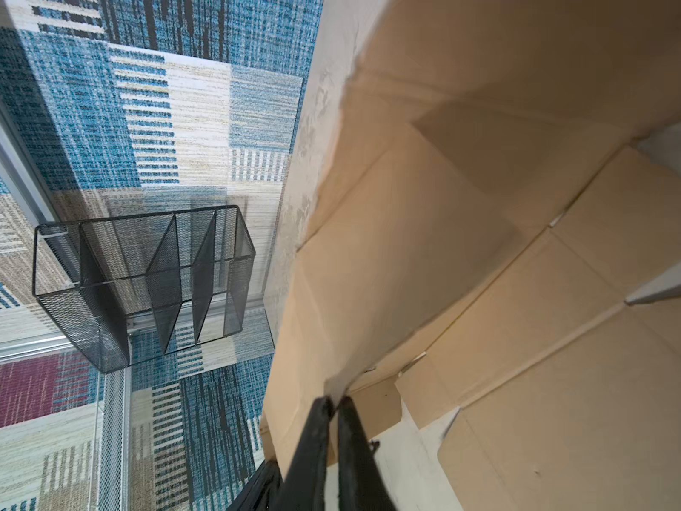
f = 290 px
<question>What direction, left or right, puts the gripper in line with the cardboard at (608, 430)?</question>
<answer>right</answer>
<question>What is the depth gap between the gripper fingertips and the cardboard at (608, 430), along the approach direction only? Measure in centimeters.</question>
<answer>3.2 cm</answer>
